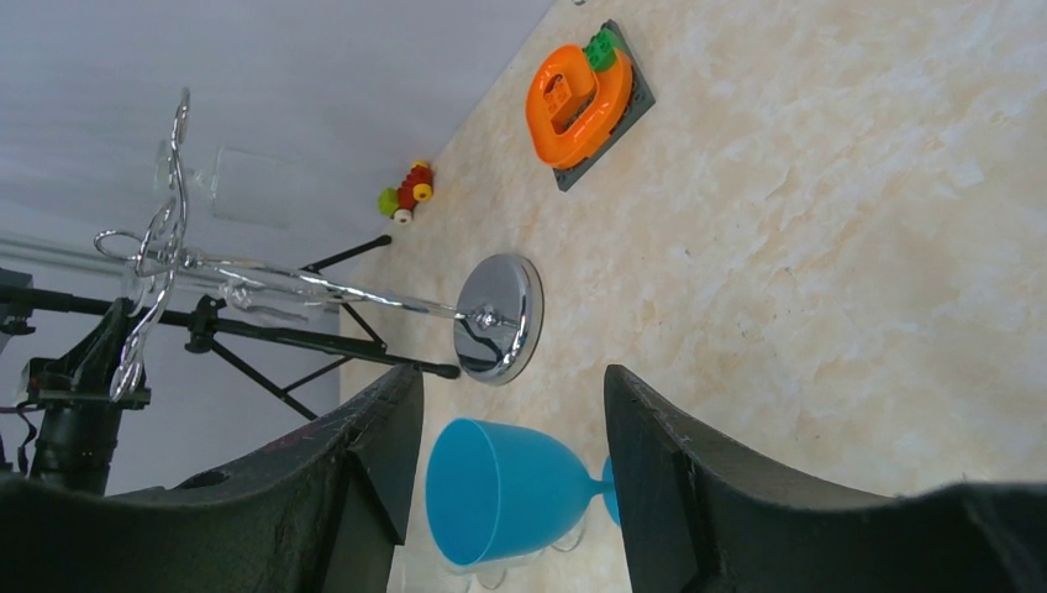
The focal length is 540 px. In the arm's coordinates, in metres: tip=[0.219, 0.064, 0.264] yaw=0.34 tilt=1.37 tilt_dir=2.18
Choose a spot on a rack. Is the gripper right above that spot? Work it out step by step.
Rack: at (494, 319)
Where the gripper would land: (880, 437)
Error right in the picture ~ -0.333 m
Error up in the picture ~ 0.154 m
Picture right, in the arm's axes = (cos(yaw), sin(yaw)) = (cos(0.34), sin(0.34)) = (0.943, 0.333)
Picture up, in the arm's axes = (-sin(yaw), cos(yaw)) = (-0.333, 0.943)
Move = error right * picture right + error up * picture up = -0.333 * (0.943, 0.333) + 0.154 * (-0.333, 0.943) = (-0.365, 0.034) m
New position = tip + move = (0.219, 0.064) + (-0.365, 0.034) = (-0.146, 0.098) m
Length of the move = sqrt((-0.365)**2 + 0.034**2) = 0.367 m
Lined up (within 0.02 m)? 0.367 >= 0.02, so no
